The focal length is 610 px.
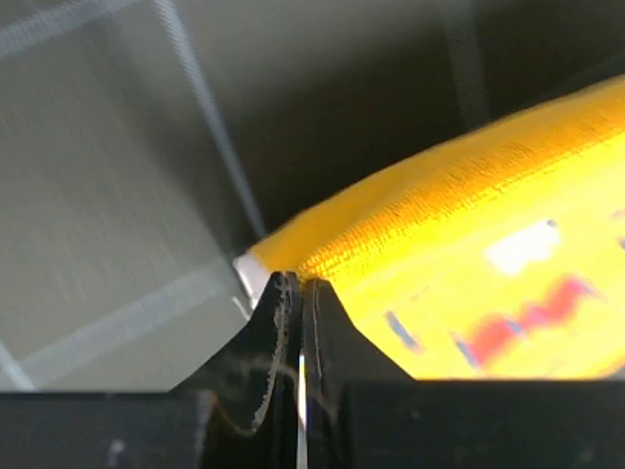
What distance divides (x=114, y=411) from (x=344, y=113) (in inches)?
8.53

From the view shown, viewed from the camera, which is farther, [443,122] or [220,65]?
[443,122]

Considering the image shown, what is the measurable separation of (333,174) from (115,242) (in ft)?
0.296

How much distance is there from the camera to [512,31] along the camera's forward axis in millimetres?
256

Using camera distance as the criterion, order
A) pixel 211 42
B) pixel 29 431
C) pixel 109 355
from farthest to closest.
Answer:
pixel 109 355 → pixel 211 42 → pixel 29 431

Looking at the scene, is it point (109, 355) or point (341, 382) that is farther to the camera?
point (109, 355)

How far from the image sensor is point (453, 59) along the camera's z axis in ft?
0.822

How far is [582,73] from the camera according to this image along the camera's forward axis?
0.281 m

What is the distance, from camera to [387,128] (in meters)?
0.251

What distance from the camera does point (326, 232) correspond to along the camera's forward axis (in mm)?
159

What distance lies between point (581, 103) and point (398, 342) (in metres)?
0.134

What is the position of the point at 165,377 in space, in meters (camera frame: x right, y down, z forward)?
(-0.062, 0.060, 0.257)

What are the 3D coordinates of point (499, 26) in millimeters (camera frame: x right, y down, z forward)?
(80, -89, 253)

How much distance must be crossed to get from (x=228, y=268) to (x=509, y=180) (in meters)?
0.129

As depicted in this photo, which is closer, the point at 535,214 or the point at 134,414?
the point at 134,414

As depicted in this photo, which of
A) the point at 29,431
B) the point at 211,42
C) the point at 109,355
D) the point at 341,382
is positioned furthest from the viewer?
the point at 109,355

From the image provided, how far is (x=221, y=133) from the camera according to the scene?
225mm

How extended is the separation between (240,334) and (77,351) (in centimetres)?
15.8

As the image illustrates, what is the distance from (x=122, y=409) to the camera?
0.111 feet

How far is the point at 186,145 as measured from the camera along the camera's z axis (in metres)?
0.221

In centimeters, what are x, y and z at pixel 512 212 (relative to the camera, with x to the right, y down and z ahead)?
(5.2, -0.6, 15.8)

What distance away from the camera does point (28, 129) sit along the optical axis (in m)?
0.199
